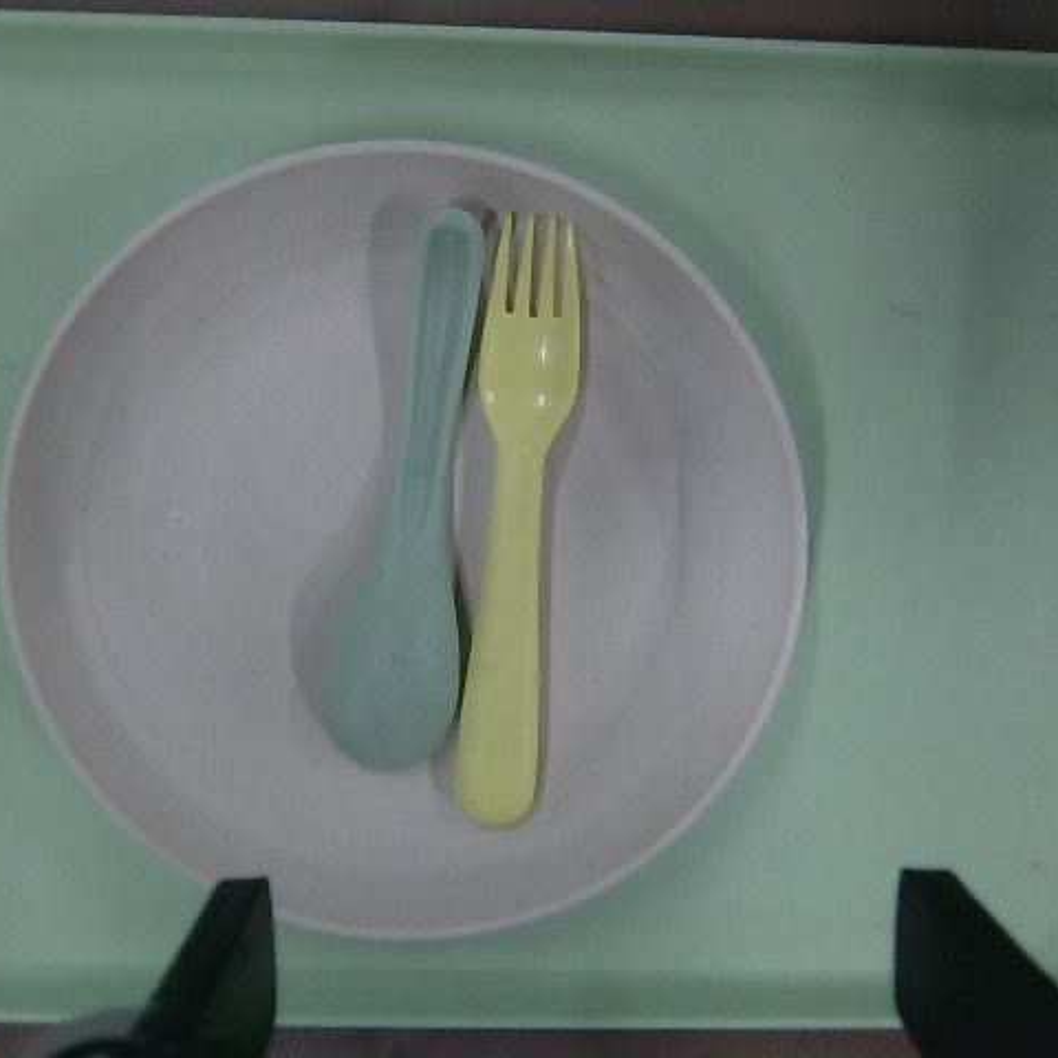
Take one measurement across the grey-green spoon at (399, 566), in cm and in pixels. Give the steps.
Actual size ≈ 13.6 cm
Edges: (387, 770), (417, 268)
Size in the image = √((417 - 387)² + (770 - 268)²) = 503 px
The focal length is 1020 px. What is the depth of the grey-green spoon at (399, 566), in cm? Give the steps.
Distance from the camera = focal length × actual size / size in the image = 1020 × 13.6 / 503 = 27.6 cm
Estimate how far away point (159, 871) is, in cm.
28.9
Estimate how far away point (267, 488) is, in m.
0.270
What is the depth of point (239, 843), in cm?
28.6
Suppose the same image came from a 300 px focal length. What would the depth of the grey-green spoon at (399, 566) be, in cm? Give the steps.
Distance from the camera = focal length × actual size / size in the image = 300 × 13.6 / 503 = 8.1 cm
